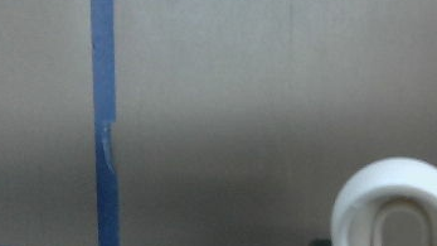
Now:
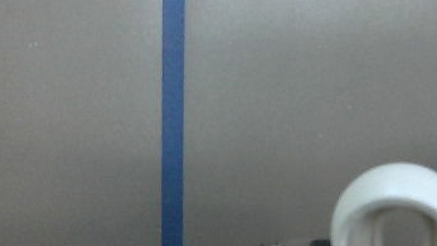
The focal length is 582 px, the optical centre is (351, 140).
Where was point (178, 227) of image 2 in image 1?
out of view
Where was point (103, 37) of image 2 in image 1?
out of view
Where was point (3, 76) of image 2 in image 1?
out of view
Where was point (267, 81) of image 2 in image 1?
out of view
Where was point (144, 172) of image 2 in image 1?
out of view
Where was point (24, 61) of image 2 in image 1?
out of view
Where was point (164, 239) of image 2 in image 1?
out of view
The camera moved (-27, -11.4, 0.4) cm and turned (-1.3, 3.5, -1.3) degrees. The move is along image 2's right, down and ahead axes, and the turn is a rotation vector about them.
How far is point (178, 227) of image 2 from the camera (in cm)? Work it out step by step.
In image 1: out of view, so can't triangulate
Depth by eye ≈ 26.1 cm
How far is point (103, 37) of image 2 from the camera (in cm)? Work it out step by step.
In image 1: out of view, so can't triangulate
Depth by eye ≈ 25.5 cm
